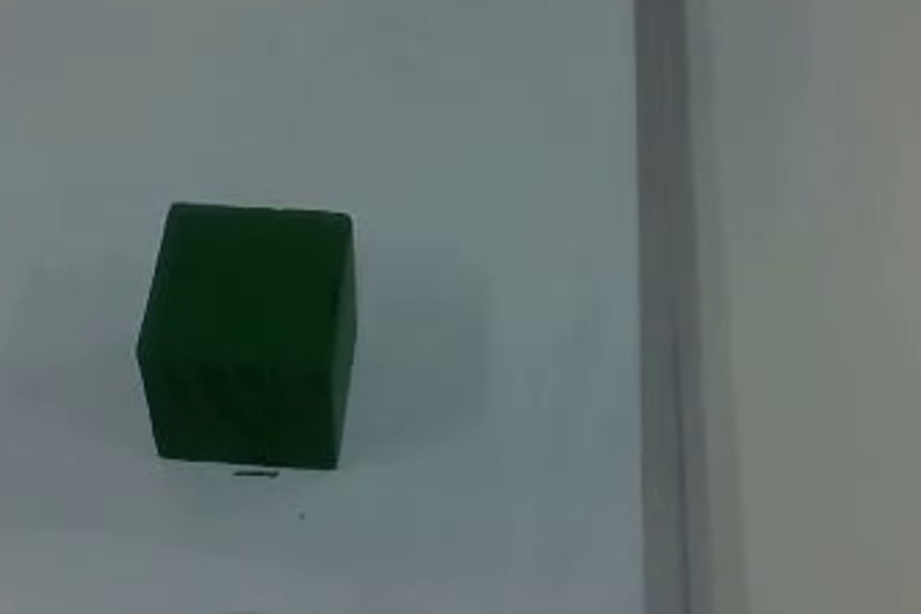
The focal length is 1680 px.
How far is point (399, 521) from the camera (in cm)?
43.4
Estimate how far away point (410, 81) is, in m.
0.541
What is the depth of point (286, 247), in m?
0.429
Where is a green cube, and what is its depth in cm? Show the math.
Pixel: (250, 333)
Edge pixels: (239, 464), (253, 207)
Size in pixels = √((253 − 239)² + (464 − 207)²) = 257 px
Actual size ≈ 6.8 cm
Distance from the camera = focal length × actual size ÷ size in pixels = 1680 × 6.8 ÷ 257 = 44.5 cm
